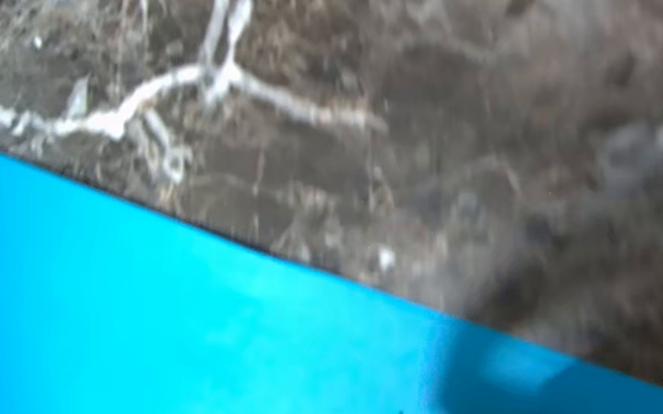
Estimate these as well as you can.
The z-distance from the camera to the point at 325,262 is 121 millimetres.
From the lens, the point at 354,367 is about 118 millimetres away.
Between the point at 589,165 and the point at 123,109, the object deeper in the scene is the point at 123,109.
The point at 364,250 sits 113 millimetres from the camera.
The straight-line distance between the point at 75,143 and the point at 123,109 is 25 millimetres.
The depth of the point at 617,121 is 76 millimetres.
